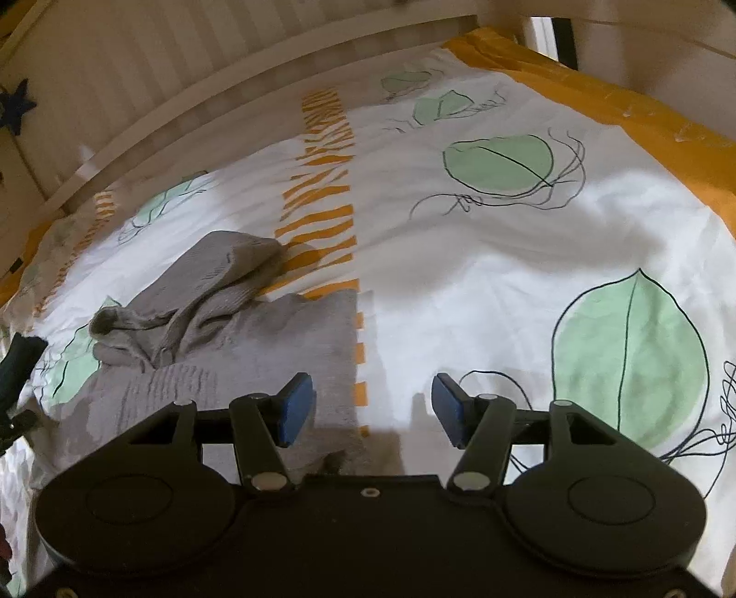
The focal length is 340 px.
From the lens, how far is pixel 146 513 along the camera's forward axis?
40mm

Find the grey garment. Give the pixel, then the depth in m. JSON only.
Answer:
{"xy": [258, 331], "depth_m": 0.268}

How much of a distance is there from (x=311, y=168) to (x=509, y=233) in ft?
1.108

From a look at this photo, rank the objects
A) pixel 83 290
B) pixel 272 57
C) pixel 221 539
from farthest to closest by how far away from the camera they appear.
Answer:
1. pixel 272 57
2. pixel 83 290
3. pixel 221 539

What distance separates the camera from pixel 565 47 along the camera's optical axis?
51.9 centimetres

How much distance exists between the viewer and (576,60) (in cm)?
51.5

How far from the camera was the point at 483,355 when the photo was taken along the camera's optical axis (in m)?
0.195

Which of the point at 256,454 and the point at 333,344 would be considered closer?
the point at 256,454

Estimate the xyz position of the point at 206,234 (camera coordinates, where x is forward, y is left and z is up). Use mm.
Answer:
(451, 241, 99)

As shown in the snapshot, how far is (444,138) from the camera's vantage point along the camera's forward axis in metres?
0.415

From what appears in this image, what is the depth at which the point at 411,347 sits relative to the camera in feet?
0.725

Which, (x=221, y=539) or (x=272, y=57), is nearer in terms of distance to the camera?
(x=221, y=539)

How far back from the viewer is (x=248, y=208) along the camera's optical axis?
471mm

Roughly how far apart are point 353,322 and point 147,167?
1111 mm

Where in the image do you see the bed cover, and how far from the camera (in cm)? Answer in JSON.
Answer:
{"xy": [506, 276], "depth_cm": 22.5}

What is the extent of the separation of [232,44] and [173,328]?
3.114 feet

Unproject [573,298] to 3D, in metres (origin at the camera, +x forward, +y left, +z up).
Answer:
(0.200, -0.133, 0.003)

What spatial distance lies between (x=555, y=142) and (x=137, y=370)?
51.3 centimetres

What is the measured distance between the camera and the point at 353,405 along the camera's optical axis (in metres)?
0.197
